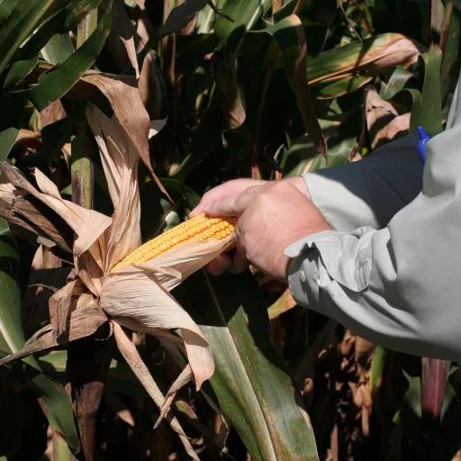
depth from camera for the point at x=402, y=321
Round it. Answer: 1.2 m.
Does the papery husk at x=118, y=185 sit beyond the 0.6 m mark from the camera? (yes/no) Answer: Yes.
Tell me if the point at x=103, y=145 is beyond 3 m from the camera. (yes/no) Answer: No.
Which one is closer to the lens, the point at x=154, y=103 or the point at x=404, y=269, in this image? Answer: The point at x=404, y=269.
